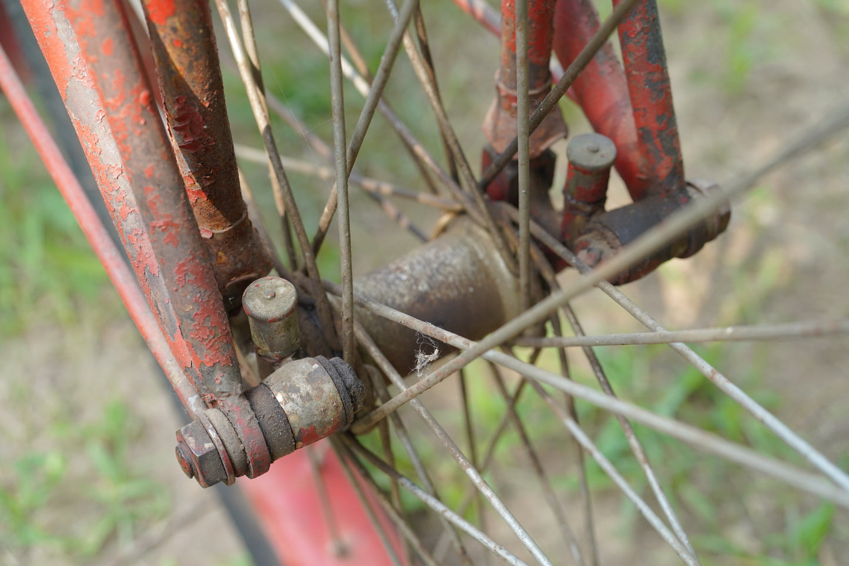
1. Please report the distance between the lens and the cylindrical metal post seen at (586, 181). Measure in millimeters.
about 310 millimeters
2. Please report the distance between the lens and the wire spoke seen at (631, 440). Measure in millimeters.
about 322 millimeters
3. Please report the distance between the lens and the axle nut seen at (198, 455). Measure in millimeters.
about 254 millimeters
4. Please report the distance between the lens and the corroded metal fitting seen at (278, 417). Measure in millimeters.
about 263 millimeters
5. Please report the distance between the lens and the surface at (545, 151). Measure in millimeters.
about 334 millimeters
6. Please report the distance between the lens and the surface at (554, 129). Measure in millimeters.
about 328 millimeters
